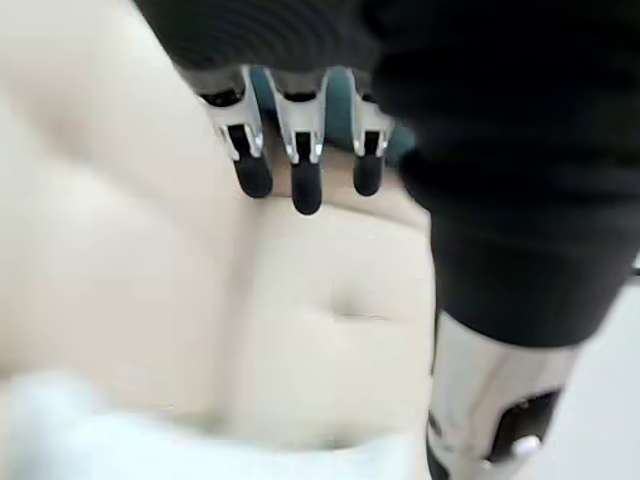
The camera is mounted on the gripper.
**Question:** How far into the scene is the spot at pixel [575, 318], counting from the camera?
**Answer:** The camera is 0.06 m from the spot at pixel [575, 318].

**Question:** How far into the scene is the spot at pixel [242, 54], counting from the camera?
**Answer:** The camera is 0.08 m from the spot at pixel [242, 54].

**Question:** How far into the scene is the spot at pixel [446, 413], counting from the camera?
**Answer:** The camera is 0.08 m from the spot at pixel [446, 413].

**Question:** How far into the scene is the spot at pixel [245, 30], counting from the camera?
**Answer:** The camera is 0.08 m from the spot at pixel [245, 30].

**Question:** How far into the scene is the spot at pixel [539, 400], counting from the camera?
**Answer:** The camera is 0.07 m from the spot at pixel [539, 400].

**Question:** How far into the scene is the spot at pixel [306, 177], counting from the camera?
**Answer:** The camera is 0.20 m from the spot at pixel [306, 177].

